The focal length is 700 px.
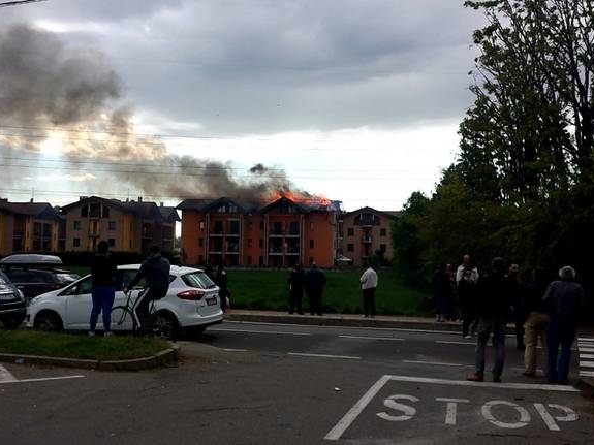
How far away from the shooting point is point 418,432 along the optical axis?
7.02m

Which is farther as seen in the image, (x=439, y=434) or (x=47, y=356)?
(x=47, y=356)

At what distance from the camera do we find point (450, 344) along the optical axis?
15739 mm

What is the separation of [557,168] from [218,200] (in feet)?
143

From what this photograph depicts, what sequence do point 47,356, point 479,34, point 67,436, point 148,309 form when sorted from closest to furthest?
point 67,436 → point 47,356 → point 148,309 → point 479,34

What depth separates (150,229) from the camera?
50.1 meters

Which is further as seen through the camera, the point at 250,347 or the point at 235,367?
the point at 250,347

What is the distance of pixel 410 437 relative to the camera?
6.79 meters

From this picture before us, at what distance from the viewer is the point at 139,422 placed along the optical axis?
713cm

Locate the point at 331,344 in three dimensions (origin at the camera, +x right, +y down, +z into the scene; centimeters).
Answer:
(74, 264, 1514)

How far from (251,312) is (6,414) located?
15475 millimetres

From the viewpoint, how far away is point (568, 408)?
8536 millimetres

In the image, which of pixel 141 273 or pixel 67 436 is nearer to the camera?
pixel 67 436

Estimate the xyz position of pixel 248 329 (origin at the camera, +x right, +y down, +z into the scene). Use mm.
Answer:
(-1245, 2754, 17933)

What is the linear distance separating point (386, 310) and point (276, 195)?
5237cm

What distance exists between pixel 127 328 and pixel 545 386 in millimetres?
8009

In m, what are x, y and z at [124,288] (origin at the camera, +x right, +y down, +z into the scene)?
(-2.98, 1.14, 12.09)

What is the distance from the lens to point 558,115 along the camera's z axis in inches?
1015

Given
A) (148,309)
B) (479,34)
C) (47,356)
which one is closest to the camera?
(47,356)

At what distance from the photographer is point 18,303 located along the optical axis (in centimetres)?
1662

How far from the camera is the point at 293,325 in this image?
20.1 m

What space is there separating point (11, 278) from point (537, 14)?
68.7 ft

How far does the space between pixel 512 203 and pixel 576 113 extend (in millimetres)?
4411
